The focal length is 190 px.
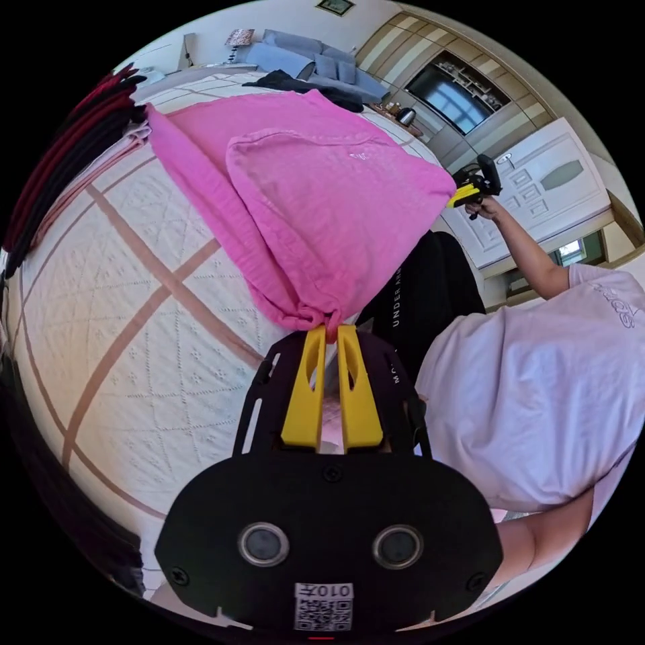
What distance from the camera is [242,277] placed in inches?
5.40

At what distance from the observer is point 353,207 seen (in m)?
0.19

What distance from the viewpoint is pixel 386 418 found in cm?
6.7

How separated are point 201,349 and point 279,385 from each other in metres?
0.08

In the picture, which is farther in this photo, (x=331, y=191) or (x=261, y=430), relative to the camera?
(x=331, y=191)

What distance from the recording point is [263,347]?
14.0 cm

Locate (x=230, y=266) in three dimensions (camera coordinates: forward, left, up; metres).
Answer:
(0.134, 0.074, 0.050)

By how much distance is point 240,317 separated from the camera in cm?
13.3

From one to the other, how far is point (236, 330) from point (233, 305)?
0.75 inches

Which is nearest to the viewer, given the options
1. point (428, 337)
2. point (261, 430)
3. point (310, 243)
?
point (261, 430)

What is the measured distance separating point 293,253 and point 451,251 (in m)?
0.46

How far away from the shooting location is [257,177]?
0.14 meters

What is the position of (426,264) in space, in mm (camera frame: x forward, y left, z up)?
(350, -216, 136)

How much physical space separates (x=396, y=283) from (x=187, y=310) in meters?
0.36

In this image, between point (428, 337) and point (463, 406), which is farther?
point (428, 337)

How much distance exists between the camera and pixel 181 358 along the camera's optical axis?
0.357 feet

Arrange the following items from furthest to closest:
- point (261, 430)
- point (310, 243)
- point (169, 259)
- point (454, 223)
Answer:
point (454, 223) → point (310, 243) → point (169, 259) → point (261, 430)

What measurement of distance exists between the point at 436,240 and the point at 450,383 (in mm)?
363

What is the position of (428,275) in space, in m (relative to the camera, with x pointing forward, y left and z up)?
(0.340, -0.214, 0.108)

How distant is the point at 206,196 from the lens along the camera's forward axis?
123mm

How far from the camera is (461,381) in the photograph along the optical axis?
183 mm

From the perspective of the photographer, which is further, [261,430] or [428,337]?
[428,337]

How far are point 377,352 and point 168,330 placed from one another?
140mm
